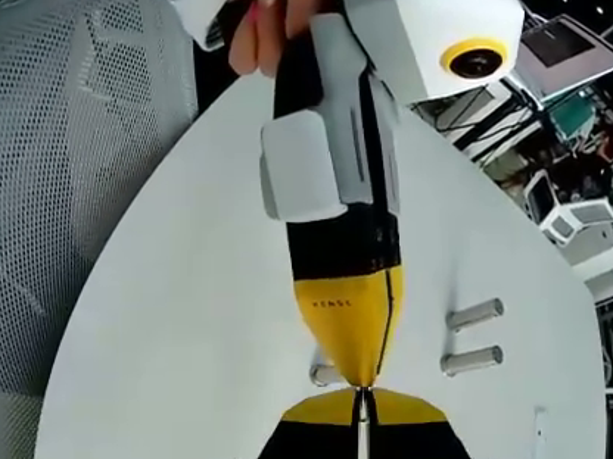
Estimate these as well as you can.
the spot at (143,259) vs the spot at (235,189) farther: The spot at (235,189).
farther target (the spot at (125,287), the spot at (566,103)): The spot at (566,103).
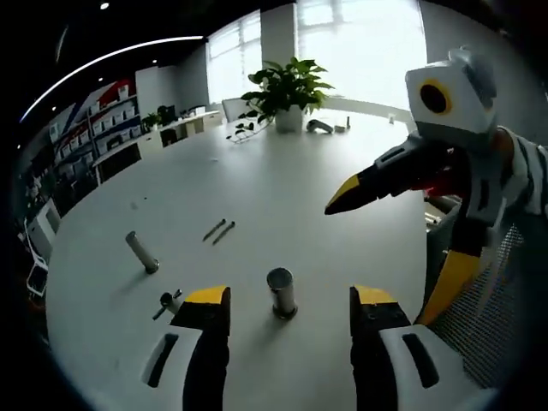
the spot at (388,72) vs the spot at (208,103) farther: The spot at (208,103).
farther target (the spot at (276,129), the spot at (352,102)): The spot at (352,102).
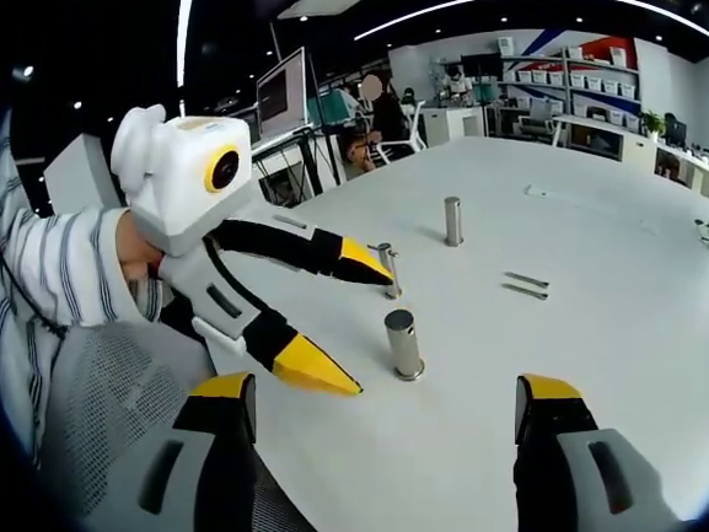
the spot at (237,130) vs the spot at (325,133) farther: The spot at (325,133).
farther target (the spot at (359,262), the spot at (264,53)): The spot at (264,53).
